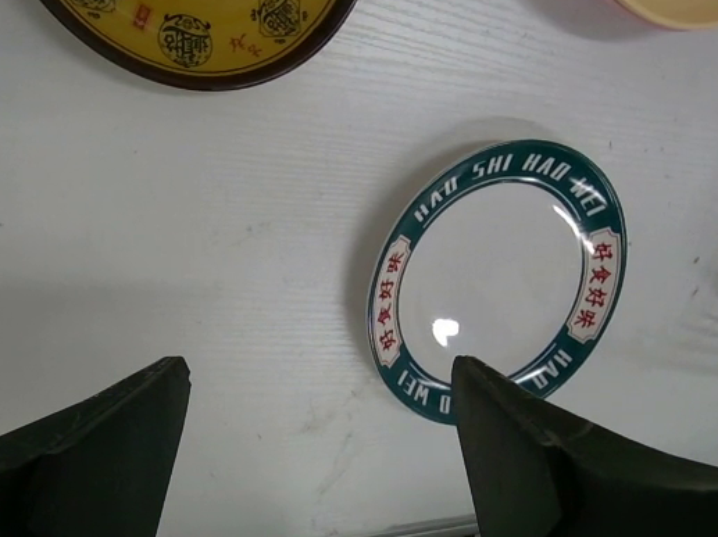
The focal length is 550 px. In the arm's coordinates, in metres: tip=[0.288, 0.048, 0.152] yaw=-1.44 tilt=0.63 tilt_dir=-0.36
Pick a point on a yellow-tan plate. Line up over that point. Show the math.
Yellow-tan plate: pixel (202, 29)
Going straight down, the gripper lands at: (236, 252)
Offset right in the image ≈ -0.009 m
Offset up in the image ≈ 0.100 m
Image right, in the arm's axes = (cos(yaw), sin(yaw)) = (cos(-1.44), sin(-1.44)) = (0.130, -0.991)
Image up, in the arm's axes = (-sin(yaw), cos(yaw)) = (0.991, 0.130)
Move = offset right * image right + offset up * image up = -0.009 * (0.130, -0.991) + 0.100 * (0.991, 0.130) = (0.098, 0.022) m
New position = tip + move = (0.288, 0.048) + (0.098, 0.022) = (0.386, 0.070) m
Length of the move = sqrt(0.098^2 + 0.022^2) = 0.100 m
Lined up before the move (within 0.02 m)? 0.100 >= 0.02, so no
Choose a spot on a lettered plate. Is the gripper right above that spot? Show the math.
Lettered plate: pixel (502, 265)
Going straight down, the gripper lands at: (236, 252)
Offset right in the image ≈ 0.158 m
Offset up in the image ≈ -0.023 m
Image right, in the arm's axes = (cos(yaw), sin(yaw)) = (cos(-1.44), sin(-1.44)) = (0.130, -0.991)
Image up, in the arm's axes = (-sin(yaw), cos(yaw)) = (0.991, 0.130)
Move = offset right * image right + offset up * image up = 0.158 * (0.130, -0.991) + (-0.023) * (0.991, 0.130) = (-0.002, -0.160) m
New position = tip + move = (0.288, 0.048) + (-0.002, -0.160) = (0.286, -0.112) m
Length of the move = sqrt((-0.002)^2 + (-0.160)^2) = 0.160 m
Lined up (within 0.02 m)? 0.160 >= 0.02, so no
